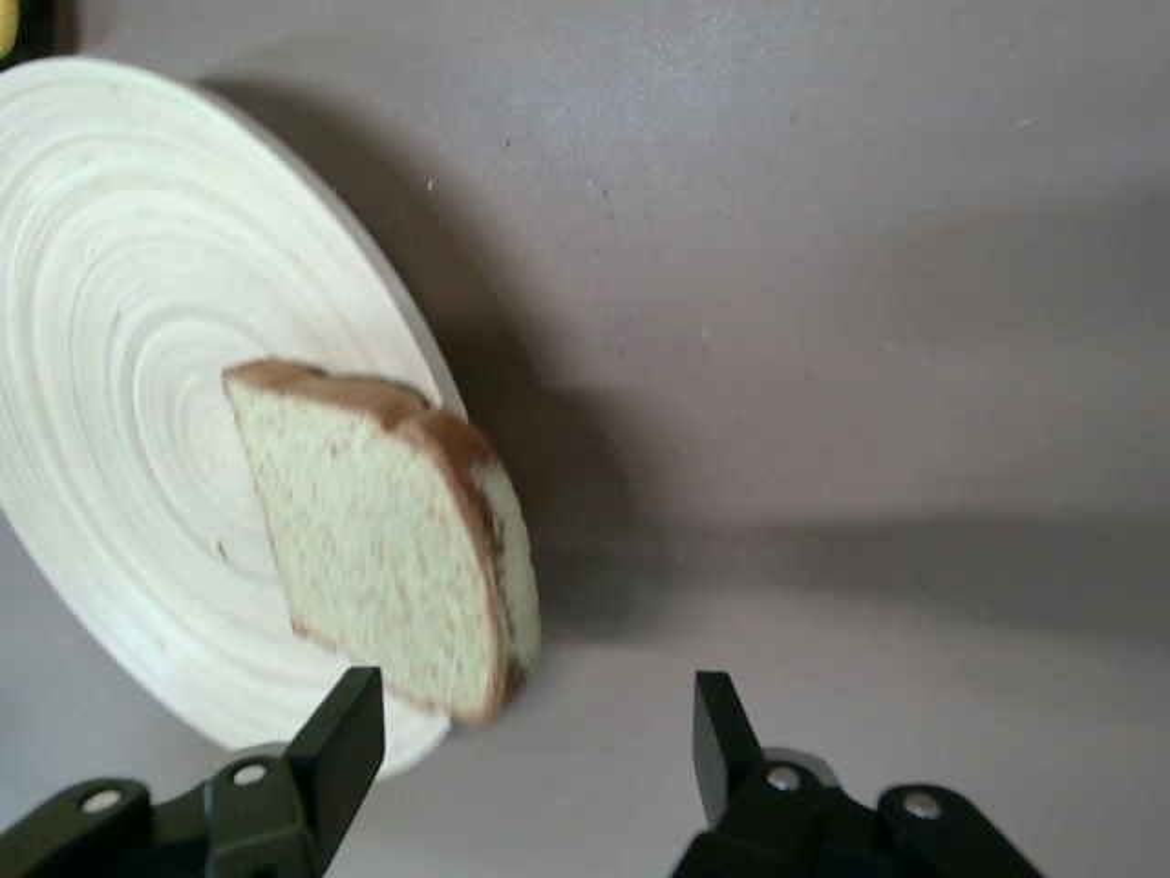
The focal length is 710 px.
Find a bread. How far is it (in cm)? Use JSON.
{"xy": [384, 540], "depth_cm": 21.6}
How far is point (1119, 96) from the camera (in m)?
0.150
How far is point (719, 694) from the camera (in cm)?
13.9
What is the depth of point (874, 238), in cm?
17.9
